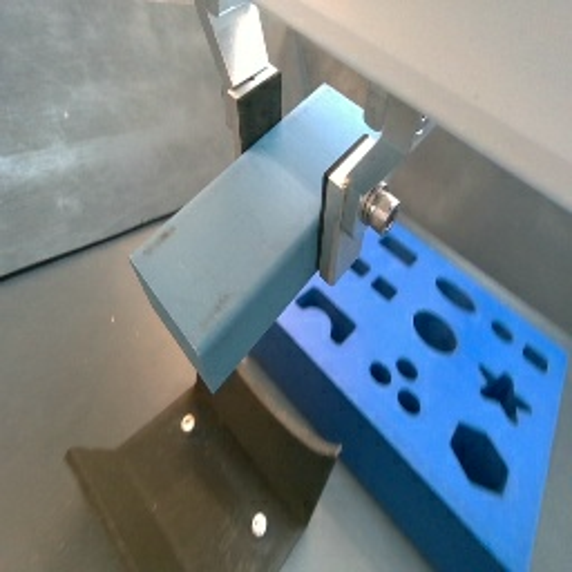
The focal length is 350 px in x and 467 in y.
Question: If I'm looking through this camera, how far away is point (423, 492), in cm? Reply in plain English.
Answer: Relative to the camera, point (423, 492) sits at a depth of 23.3 centimetres.

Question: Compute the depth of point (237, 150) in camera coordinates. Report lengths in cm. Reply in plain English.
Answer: Point (237, 150) is at a depth of 14.4 centimetres.

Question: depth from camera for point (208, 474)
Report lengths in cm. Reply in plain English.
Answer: The camera is separated from point (208, 474) by 24.5 centimetres.

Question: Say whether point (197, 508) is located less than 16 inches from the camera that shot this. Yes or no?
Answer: Yes

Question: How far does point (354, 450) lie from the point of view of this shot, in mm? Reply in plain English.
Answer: In camera coordinates, point (354, 450) has a depth of 268 millimetres.

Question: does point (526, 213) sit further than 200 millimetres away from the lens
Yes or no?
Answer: Yes

